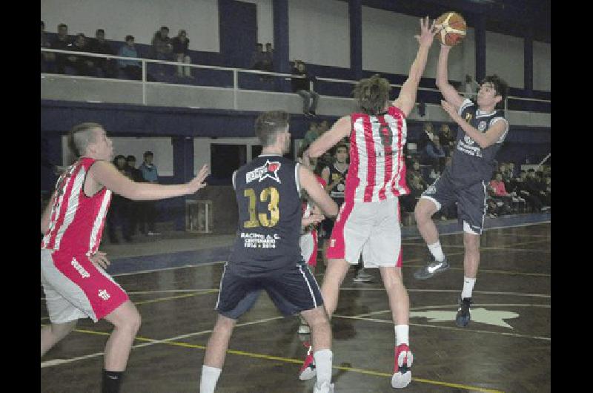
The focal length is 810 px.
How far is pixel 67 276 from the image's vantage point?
5242 mm

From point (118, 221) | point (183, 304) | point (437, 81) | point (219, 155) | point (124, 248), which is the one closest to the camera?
point (437, 81)

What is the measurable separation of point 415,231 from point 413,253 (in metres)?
4.89

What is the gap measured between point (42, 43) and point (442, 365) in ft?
45.4

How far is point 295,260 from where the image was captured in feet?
17.4

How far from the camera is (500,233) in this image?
68.6 feet

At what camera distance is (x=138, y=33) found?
23219 mm

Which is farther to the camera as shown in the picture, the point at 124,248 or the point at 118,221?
the point at 118,221

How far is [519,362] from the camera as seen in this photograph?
6.84 metres

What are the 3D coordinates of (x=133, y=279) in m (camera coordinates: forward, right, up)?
(12.62, -2.55, -1.30)

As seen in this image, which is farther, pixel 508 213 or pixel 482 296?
pixel 508 213

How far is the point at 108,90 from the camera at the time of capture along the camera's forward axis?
17984 millimetres

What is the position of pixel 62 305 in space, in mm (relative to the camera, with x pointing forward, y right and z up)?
(5500, -1589, -743)

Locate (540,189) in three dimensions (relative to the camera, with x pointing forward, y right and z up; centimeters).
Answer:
(2845, 856, 25)

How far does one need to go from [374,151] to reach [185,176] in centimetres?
1581

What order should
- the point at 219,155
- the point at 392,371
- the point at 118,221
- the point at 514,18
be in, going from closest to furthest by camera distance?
1. the point at 392,371
2. the point at 118,221
3. the point at 219,155
4. the point at 514,18

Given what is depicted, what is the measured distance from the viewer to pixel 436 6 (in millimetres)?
31328

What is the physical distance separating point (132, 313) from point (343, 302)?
527 cm

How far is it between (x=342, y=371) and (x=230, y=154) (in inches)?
759

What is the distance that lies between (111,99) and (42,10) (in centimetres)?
445

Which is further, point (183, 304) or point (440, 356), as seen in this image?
point (183, 304)

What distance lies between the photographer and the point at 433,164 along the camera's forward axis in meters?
24.5

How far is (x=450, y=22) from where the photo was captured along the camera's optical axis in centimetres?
838
